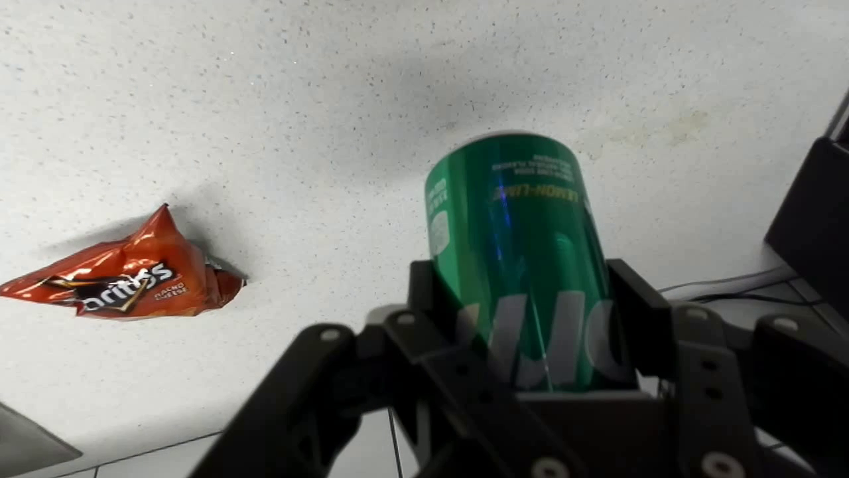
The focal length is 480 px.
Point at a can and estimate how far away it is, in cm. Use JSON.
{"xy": [518, 212], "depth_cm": 14.0}
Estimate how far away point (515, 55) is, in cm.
37.7
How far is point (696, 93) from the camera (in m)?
0.441
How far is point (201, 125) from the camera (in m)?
0.362
